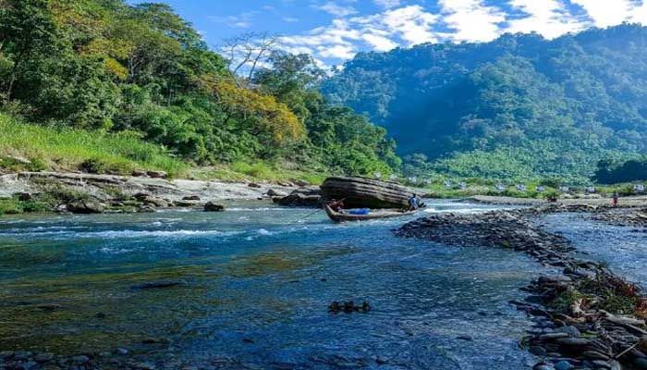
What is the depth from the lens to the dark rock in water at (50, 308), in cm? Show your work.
Edges: (37, 307), (59, 307)
Physical size across the view ≈ 36.8 cm
Size in the image = 59 − 37 = 22 px
Focal length ≈ 490 px
Depth = focal length × physical size ÷ size in the image = 490 × 36.8 ÷ 22 = 819.6 cm
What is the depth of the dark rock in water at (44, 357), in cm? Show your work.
Edges: (35, 357), (53, 357)
Physical size across the view ≈ 21.6 cm
Size in the image = 53 − 35 = 18 px
Depth = focal length × physical size ÷ size in the image = 490 × 21.6 ÷ 18 = 588.0 cm
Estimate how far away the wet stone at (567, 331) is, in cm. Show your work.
Edges: (554, 330), (580, 332)
Physical size across the view ≈ 35.4 cm
Size in the image = √((580 − 554)² + (332 − 330)²) = 26 px
Depth = focal length × physical size ÷ size in the image = 490 × 35.4 ÷ 26 = 667.2 cm
